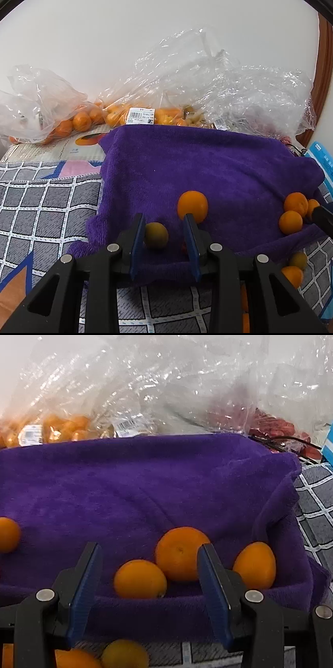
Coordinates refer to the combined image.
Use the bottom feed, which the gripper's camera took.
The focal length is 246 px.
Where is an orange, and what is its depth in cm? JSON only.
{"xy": [141, 579], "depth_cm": 14.6}
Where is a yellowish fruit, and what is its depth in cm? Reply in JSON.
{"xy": [124, 659], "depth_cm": 11.3}
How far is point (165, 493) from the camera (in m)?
0.250
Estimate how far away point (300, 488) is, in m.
0.239
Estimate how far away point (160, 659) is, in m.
0.129
